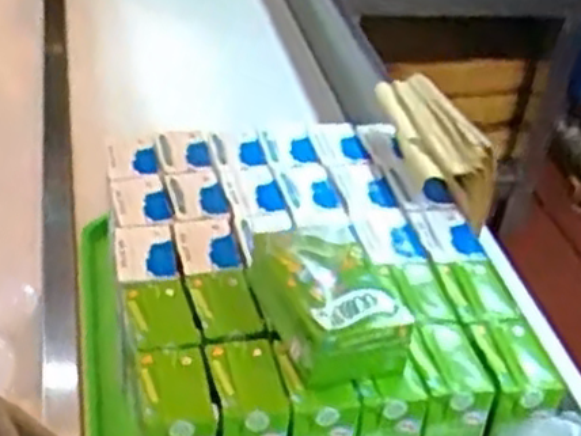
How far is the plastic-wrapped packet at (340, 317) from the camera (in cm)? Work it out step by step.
Edges: (261, 311), (409, 311)
Real size ≈ 9.2 cm
Size in pixels = 409 − 261 = 148 px
Focal length ≈ 970 px
Depth = focal length × real size / size in pixels = 970 × 9.2 / 148 = 60.3 cm
